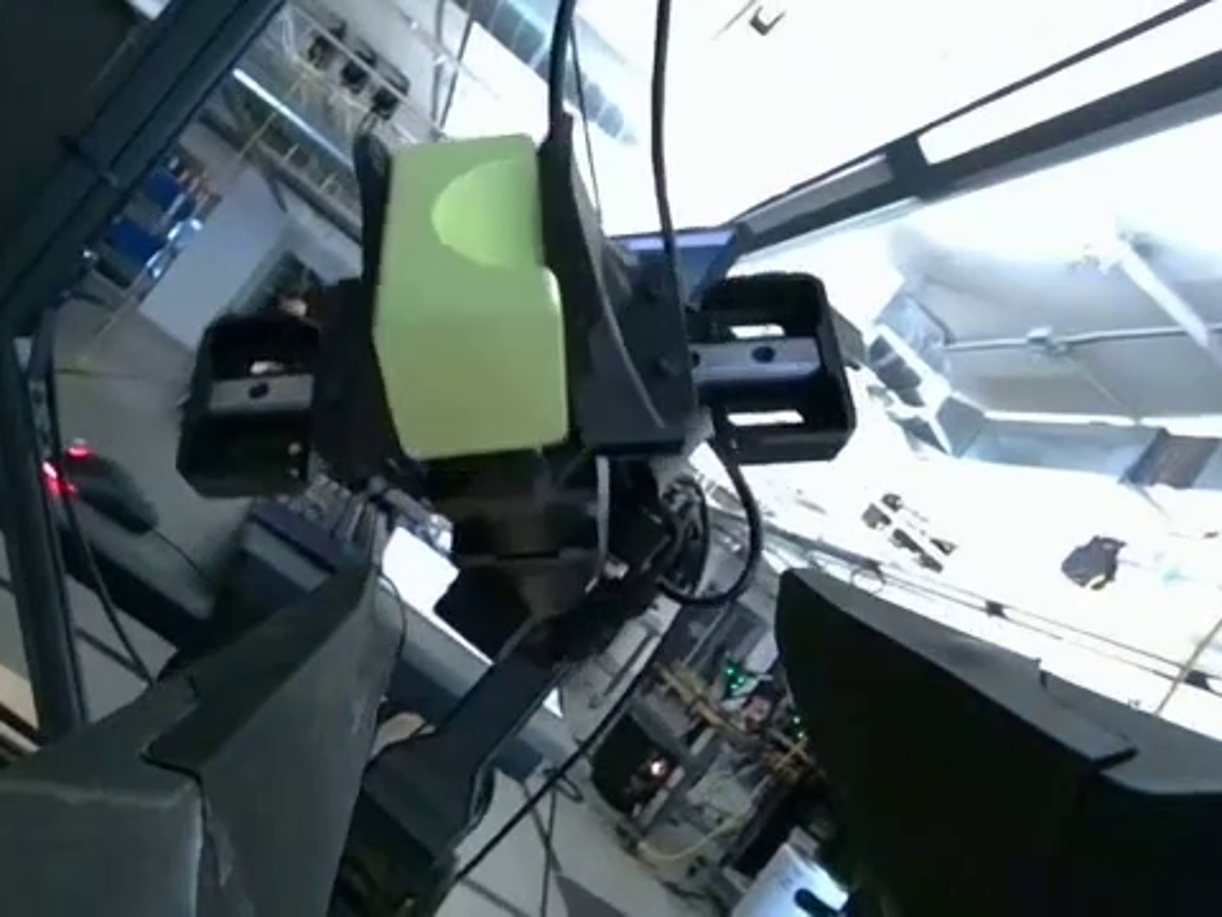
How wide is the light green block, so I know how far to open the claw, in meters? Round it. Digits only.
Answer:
0.03
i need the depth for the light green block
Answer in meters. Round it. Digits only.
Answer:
0.13
